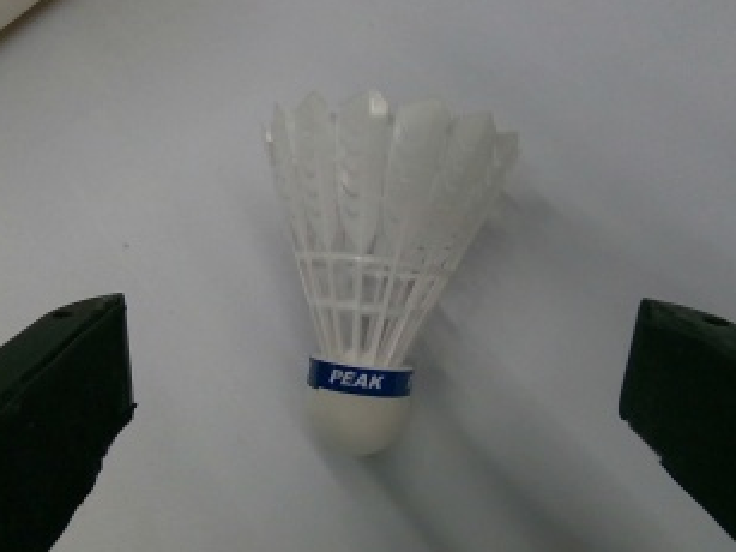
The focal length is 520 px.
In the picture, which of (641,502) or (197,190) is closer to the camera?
(641,502)

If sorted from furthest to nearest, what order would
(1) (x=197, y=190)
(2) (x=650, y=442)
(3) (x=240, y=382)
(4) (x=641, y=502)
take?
(1) (x=197, y=190) > (3) (x=240, y=382) > (4) (x=641, y=502) > (2) (x=650, y=442)

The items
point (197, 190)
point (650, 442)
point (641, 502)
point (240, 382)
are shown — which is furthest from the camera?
point (197, 190)

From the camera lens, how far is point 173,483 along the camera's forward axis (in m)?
0.142

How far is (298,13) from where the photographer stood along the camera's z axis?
19.3cm

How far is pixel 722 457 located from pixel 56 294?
7.07 inches

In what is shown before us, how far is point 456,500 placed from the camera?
0.133 m

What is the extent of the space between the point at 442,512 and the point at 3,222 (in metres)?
0.178

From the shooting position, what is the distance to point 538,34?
6.92 inches

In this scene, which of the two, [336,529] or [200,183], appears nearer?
[336,529]

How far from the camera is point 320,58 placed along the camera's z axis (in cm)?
18.4

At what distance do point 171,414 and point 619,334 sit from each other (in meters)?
0.126

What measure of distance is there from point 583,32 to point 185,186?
14.0 centimetres

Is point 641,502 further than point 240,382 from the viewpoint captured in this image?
No

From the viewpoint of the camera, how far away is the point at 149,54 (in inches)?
7.73

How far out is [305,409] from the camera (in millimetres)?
145

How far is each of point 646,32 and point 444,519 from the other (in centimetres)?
15.9

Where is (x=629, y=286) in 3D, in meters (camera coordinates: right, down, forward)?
(0.070, 0.003, 0.146)

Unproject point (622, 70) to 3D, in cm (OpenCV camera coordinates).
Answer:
(7.8, -6.4, 16.7)

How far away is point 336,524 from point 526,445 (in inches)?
2.06

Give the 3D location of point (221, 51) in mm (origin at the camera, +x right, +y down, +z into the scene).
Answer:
(-55, -85, 192)

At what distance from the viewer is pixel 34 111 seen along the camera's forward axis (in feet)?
0.639

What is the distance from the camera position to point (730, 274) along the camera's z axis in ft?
0.472
